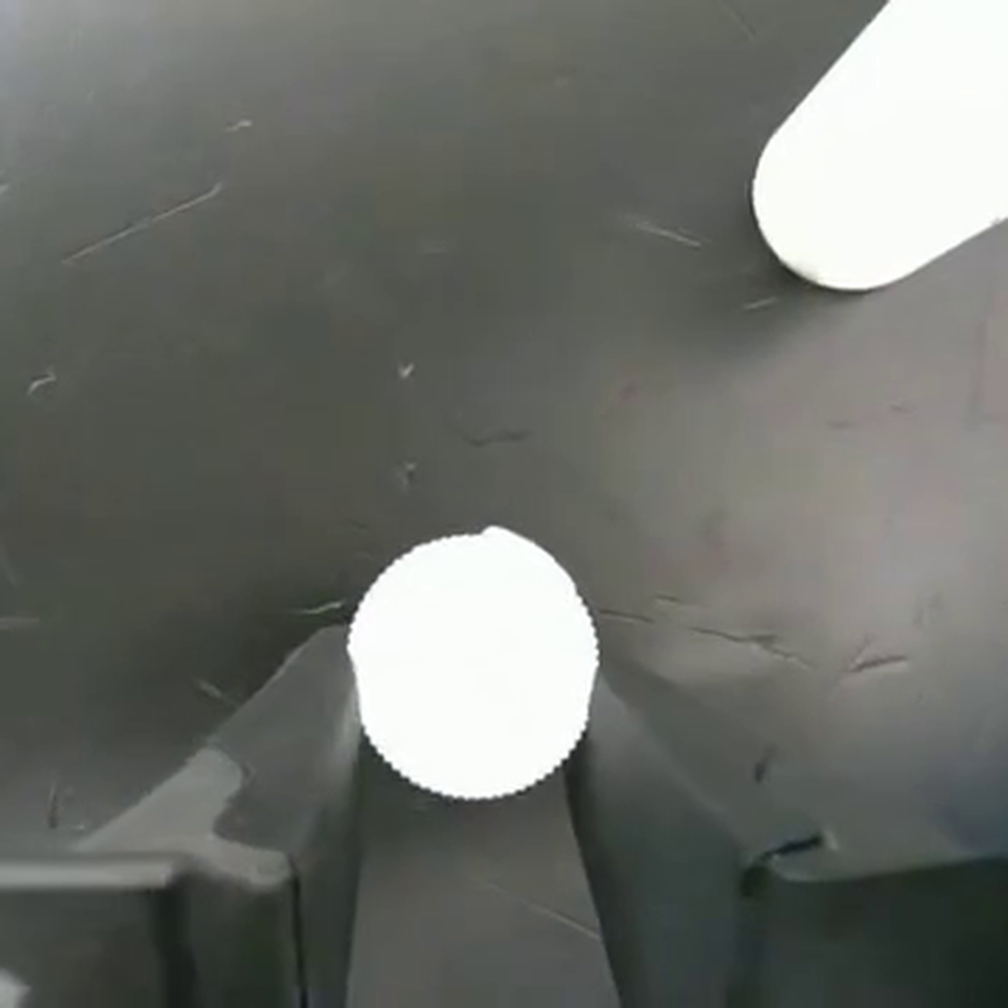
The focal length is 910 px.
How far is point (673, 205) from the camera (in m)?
0.165
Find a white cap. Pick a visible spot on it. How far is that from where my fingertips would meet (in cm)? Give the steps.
Where the fingertips would meet: pixel (467, 670), depth ≈ 11.0 cm
White cap: pixel (471, 628), depth ≈ 9.8 cm
Forward = object depth - fingertip depth = 9.8 - 11.0 = -1.2 cm
Right of the fingertips ≈ -0.1 cm
Down from the fingertips ≈ -0.6 cm
Straight-line distance = sqrt(forward^2 + right^2 + down^2) = sqrt((-1.2)^2 + (-0.1)^2 + (-0.6)^2) = 1.3 cm
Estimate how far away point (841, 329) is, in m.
0.163
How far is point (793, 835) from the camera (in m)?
0.060
